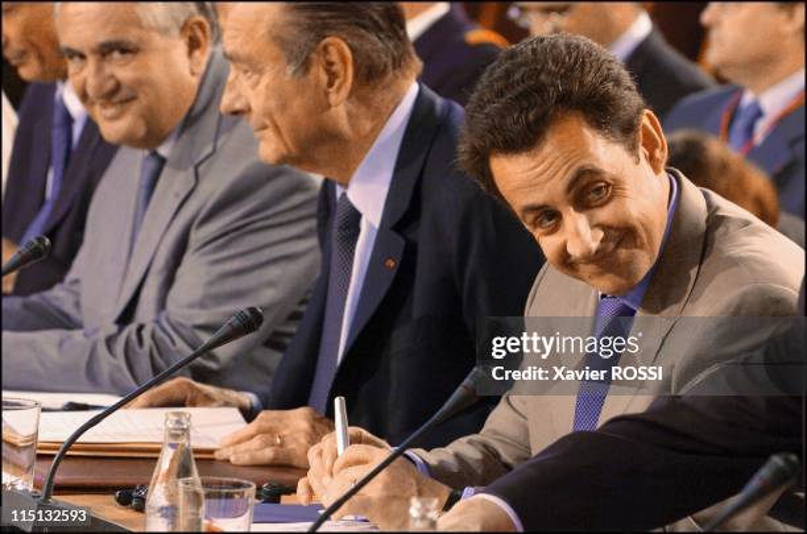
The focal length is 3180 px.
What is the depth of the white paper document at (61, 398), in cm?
792.6
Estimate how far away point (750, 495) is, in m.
3.836
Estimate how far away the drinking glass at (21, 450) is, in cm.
548.0
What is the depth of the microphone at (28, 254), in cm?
569.5
